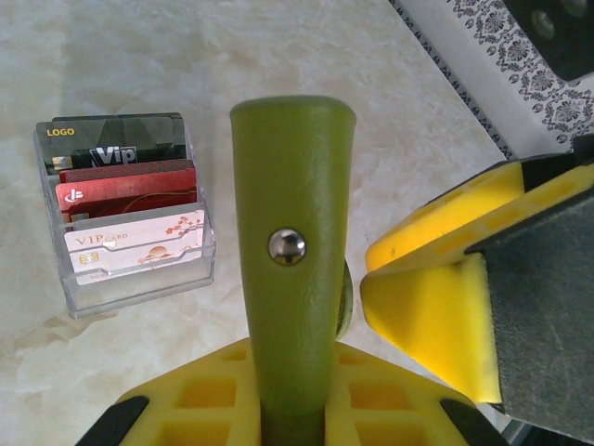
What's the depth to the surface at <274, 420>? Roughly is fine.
about 6 cm
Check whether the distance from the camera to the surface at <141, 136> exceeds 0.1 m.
yep
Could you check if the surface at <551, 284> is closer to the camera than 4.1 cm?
nope
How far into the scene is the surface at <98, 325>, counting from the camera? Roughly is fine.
about 26 cm
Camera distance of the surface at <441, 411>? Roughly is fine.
about 6 cm
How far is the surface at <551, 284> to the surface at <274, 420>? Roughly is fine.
about 6 cm
